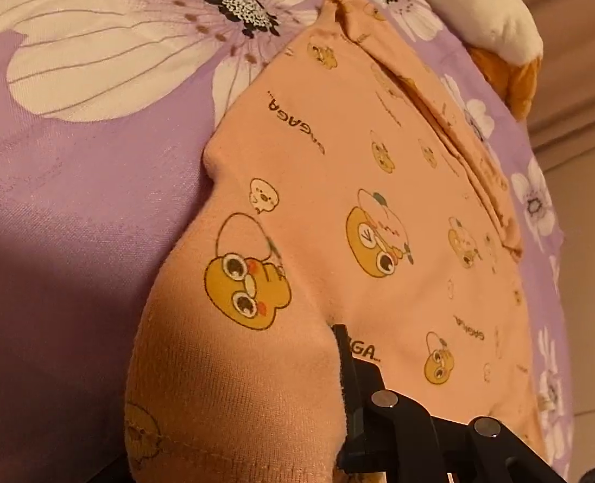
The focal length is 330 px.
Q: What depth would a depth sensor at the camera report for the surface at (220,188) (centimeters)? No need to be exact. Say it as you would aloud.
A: nine centimetres
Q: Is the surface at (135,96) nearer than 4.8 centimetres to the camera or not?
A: no
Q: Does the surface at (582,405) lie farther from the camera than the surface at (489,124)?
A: yes
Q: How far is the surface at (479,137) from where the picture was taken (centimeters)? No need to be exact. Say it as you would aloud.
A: fifty centimetres
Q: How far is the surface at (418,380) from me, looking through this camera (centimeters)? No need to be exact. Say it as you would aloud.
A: thirteen centimetres
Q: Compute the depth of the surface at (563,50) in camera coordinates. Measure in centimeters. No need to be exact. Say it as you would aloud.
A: ninety centimetres
